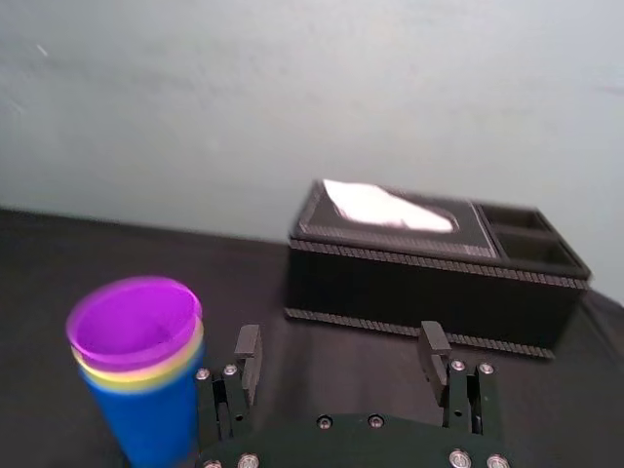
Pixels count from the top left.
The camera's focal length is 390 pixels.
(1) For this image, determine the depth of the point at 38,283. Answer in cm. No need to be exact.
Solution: 39 cm
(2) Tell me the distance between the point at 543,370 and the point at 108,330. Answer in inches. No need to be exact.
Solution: 13 in
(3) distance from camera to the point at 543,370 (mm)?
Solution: 327 mm
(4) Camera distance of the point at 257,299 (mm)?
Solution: 389 mm
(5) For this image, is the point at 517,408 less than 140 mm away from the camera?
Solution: Nope
